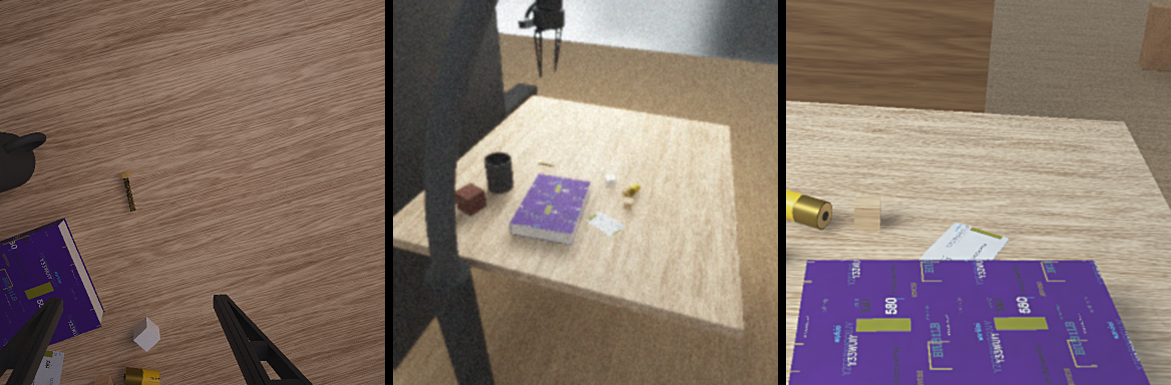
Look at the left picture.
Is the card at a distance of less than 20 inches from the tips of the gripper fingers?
Yes

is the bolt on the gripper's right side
No

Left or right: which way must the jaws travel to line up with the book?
left

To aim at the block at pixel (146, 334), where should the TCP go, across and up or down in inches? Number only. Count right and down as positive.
+0.4, +8.2

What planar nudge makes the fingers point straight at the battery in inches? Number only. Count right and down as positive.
+0.0, +11.0

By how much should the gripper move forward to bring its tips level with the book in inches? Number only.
9.5

